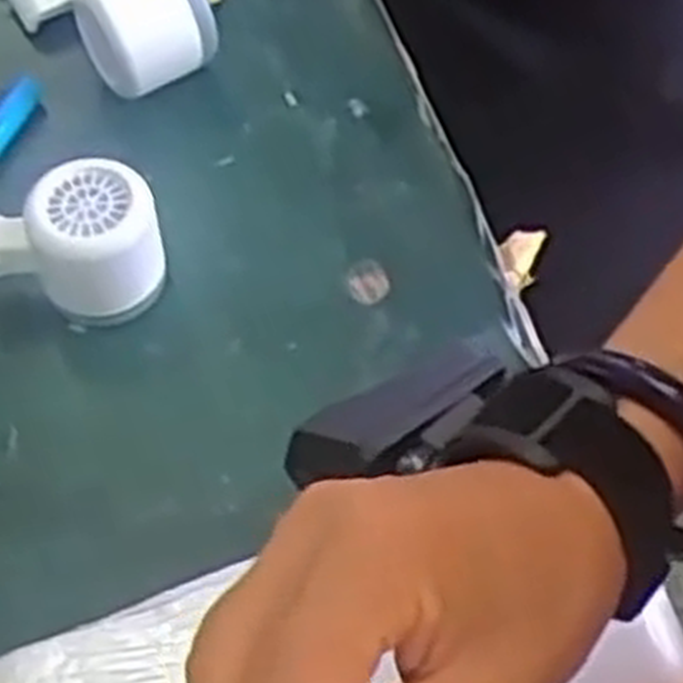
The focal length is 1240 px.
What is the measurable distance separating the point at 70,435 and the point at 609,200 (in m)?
0.542

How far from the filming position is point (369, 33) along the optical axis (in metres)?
0.680

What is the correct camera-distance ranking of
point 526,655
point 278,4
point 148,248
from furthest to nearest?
1. point 278,4
2. point 148,248
3. point 526,655

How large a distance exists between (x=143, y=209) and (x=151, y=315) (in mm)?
50

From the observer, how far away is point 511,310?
58.6 centimetres

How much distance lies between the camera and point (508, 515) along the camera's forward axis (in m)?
0.292

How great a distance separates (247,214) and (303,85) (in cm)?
8.2

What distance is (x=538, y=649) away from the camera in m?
0.282

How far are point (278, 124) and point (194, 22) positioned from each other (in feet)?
0.212

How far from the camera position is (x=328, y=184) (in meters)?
0.633

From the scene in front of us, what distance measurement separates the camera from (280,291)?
596mm

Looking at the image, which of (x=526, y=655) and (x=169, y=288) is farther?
(x=169, y=288)

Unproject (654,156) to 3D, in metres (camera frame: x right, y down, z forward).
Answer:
(0.230, -0.134, 0.969)

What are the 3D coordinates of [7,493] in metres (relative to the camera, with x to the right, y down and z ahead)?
(-0.144, 0.065, 0.527)

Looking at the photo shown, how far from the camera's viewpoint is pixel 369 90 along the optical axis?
659 millimetres

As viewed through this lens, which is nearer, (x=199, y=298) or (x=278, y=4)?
(x=199, y=298)

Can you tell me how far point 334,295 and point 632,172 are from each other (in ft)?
1.437

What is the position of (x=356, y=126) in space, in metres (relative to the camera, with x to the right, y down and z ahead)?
(0.007, -0.106, 0.648)

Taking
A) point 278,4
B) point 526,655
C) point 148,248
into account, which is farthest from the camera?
point 278,4

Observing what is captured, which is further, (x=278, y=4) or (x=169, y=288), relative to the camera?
(x=278, y=4)

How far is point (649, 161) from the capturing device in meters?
0.967

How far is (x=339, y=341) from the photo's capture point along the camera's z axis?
57.7cm

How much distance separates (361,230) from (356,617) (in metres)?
0.361
